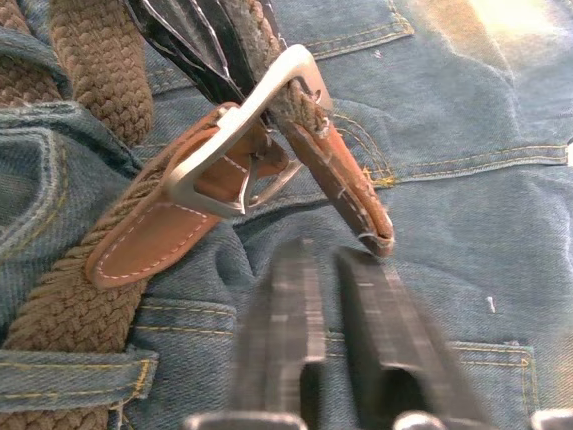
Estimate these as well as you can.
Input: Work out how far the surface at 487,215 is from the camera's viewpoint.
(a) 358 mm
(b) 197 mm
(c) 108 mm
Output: b
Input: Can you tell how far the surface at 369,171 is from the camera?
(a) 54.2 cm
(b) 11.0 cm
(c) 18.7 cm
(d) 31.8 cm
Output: c
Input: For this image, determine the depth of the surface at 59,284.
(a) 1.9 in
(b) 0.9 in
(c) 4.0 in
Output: c
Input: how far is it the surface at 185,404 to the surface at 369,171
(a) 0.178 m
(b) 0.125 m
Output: b
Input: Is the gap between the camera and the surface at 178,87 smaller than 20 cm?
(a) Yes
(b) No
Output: a
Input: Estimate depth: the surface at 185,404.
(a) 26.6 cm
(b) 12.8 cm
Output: b
